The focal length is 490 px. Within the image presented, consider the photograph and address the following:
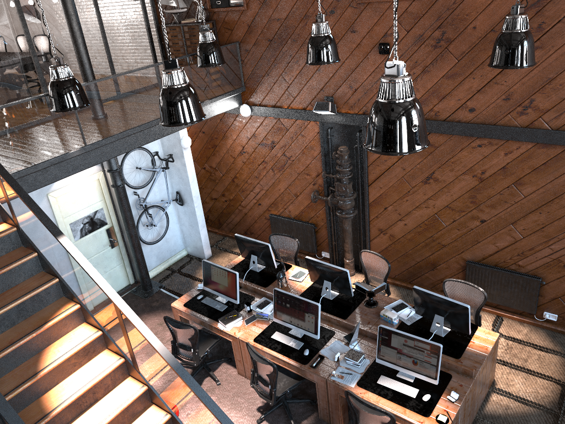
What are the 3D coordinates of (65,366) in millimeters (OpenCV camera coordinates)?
(-1995, 1422, 4497)

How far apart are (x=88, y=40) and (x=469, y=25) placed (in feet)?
19.1

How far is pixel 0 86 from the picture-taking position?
704 cm

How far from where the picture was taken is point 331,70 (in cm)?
730

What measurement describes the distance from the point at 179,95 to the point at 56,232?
5.46ft

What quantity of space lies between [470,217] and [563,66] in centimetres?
230

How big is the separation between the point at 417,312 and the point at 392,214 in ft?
6.41

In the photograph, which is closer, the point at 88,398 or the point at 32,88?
the point at 88,398

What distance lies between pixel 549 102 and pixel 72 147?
19.0ft

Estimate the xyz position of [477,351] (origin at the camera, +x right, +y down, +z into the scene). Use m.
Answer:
(2.27, 1.63, 5.71)

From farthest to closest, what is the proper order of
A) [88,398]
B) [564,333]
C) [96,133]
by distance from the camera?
[564,333] > [96,133] > [88,398]

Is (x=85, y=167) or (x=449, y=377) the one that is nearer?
(x=449, y=377)

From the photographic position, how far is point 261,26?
7700 millimetres

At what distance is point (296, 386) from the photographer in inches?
230

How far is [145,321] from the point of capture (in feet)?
26.6

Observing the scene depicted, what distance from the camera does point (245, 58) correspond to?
322 inches

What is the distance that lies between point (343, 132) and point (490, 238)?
2739mm

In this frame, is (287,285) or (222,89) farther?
(222,89)

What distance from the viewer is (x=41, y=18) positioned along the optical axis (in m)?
7.32

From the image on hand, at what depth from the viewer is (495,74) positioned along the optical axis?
5981 mm

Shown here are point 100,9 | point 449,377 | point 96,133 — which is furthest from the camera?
point 100,9

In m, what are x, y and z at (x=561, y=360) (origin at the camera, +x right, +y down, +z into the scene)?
(3.65, 1.95, 6.40)

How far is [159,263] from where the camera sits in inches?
371
